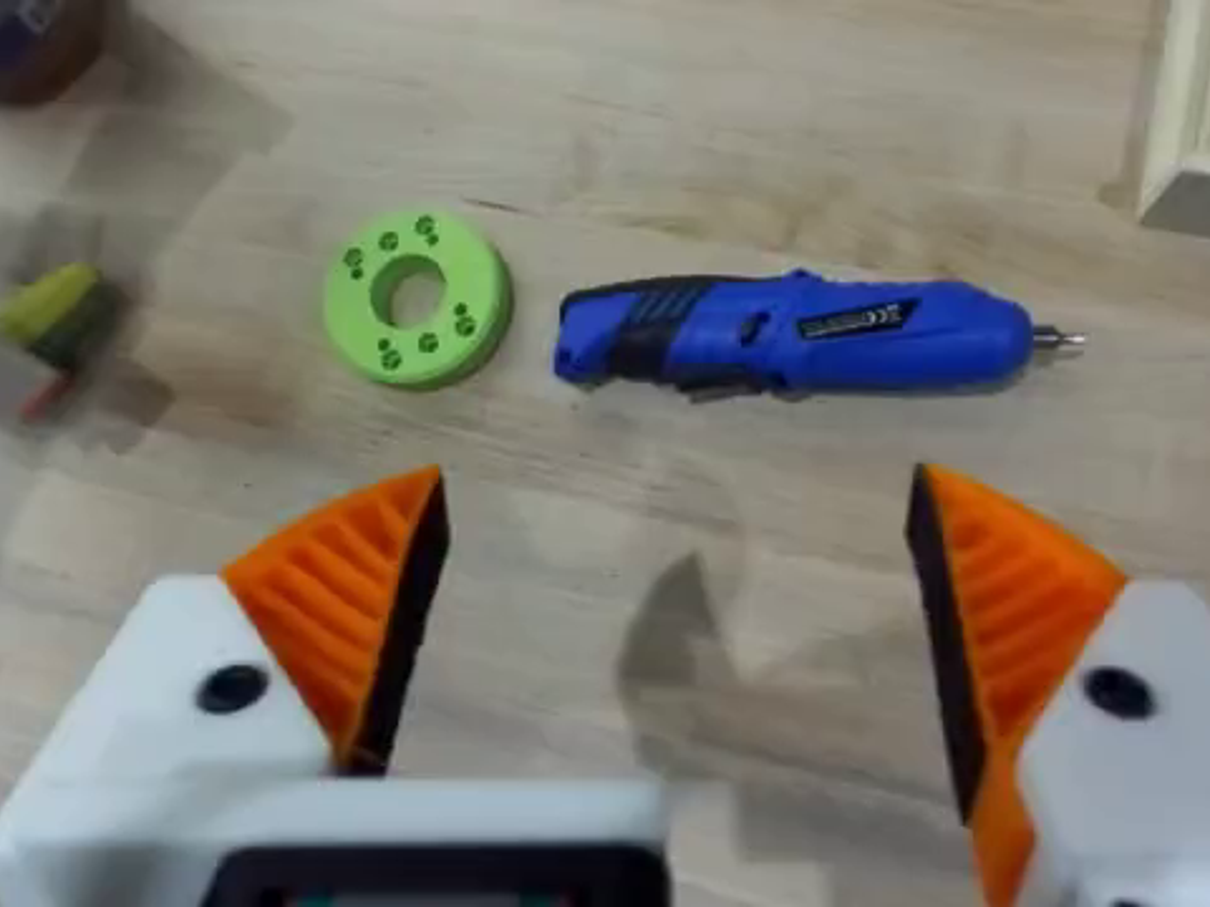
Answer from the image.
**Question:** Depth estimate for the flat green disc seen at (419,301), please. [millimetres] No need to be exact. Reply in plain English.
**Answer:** The flat green disc seen at (419,301) is at a depth of 457 millimetres.

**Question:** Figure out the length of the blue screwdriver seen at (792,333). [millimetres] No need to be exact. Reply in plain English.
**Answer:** The overall length of the blue screwdriver seen at (792,333) works out to 203 millimetres.

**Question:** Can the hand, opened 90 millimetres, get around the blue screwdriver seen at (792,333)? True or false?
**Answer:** true

